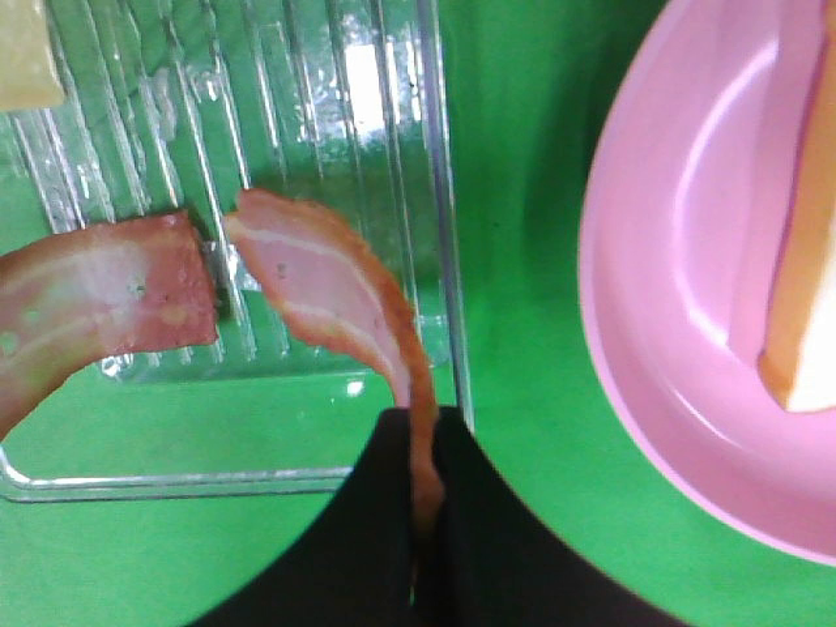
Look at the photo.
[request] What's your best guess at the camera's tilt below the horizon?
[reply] ~63°
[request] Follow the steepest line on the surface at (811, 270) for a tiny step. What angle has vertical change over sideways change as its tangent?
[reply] ~84°
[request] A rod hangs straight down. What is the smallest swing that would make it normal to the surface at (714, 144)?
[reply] ~11°
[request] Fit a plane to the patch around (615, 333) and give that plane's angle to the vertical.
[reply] ~34°
